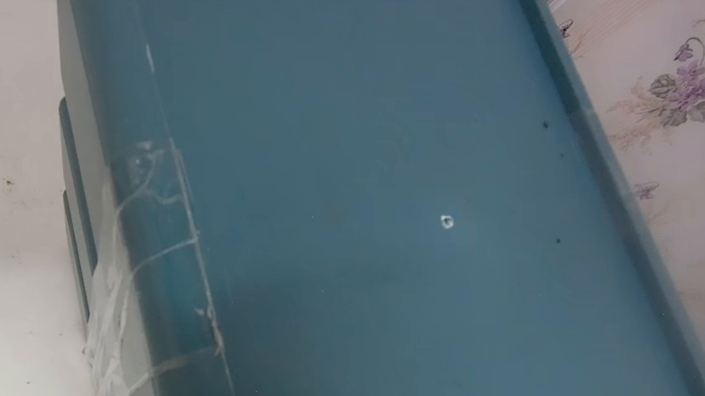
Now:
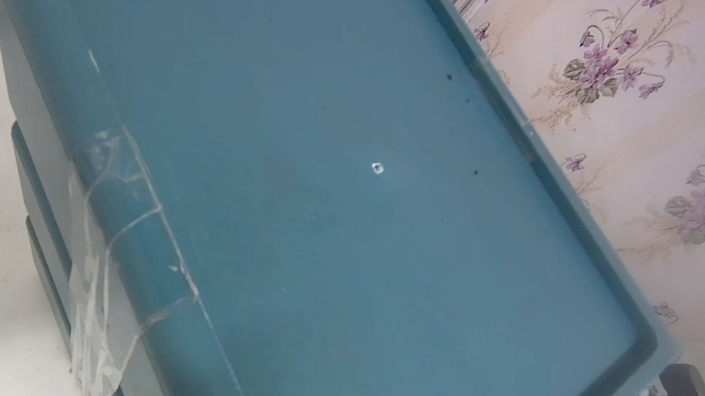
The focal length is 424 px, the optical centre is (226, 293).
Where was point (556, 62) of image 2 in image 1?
[643, 75]
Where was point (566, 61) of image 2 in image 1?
[655, 75]
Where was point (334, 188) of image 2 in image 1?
[364, 252]
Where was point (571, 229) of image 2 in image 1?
[641, 315]
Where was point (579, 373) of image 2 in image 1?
out of view
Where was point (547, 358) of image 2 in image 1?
out of view
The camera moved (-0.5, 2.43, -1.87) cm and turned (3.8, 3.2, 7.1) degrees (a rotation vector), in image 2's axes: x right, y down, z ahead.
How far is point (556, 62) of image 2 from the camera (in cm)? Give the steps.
Same point in image 1: (643, 75)
Lens distortion: small, but non-square pixels can throw off triangulation
Depth ≈ 60.3 cm
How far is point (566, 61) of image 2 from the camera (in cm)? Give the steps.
Same point in image 1: (655, 75)
Lens distortion: small, but non-square pixels can throw off triangulation
Depth ≈ 59.5 cm
